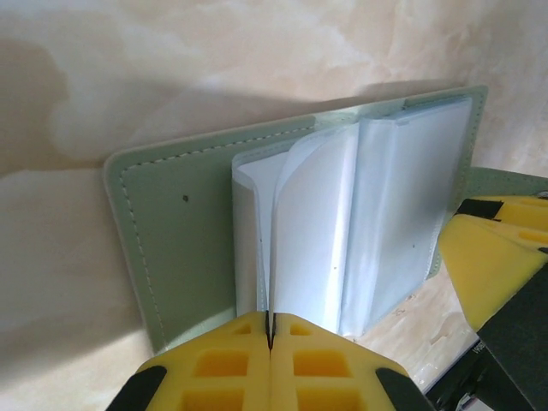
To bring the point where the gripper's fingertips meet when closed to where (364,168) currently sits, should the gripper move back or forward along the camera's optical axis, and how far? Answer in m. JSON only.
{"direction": "forward", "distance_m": 0.023}

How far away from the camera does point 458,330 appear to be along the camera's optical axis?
29.0 centimetres

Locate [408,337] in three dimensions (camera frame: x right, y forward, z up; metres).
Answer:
(0.094, 0.223, -0.086)

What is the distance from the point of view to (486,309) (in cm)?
11.2

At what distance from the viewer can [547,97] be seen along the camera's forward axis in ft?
0.685

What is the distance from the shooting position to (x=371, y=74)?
0.109m

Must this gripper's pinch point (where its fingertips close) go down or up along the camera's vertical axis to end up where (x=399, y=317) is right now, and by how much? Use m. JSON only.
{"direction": "down", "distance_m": 0.030}

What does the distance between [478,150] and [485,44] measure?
0.184 feet

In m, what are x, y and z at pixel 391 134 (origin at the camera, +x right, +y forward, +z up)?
(0.042, 0.113, 0.025)

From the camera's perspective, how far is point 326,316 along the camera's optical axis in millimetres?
136

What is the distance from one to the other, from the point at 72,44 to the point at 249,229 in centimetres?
5.7

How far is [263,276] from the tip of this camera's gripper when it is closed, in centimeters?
1.5

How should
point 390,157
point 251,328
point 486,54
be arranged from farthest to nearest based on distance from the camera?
point 486,54, point 390,157, point 251,328

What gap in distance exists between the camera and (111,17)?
6.2 cm

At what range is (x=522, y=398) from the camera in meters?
0.319

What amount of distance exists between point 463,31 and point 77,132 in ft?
0.464

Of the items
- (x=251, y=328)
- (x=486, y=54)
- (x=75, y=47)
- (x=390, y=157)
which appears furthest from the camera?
(x=486, y=54)

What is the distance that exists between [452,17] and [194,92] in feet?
0.347

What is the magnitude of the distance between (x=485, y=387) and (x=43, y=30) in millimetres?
452

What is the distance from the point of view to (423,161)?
0.435 ft

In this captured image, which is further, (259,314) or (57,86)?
(259,314)

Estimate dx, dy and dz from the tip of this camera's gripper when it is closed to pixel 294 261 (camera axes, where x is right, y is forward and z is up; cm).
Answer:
(0.8, 1.6, 1.7)

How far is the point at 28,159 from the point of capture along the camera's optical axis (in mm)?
63

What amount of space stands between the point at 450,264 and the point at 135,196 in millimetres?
116

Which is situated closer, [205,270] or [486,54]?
[205,270]

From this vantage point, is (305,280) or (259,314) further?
(305,280)

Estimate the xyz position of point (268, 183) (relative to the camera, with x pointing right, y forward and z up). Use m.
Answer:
(0.000, 0.093, 0.007)
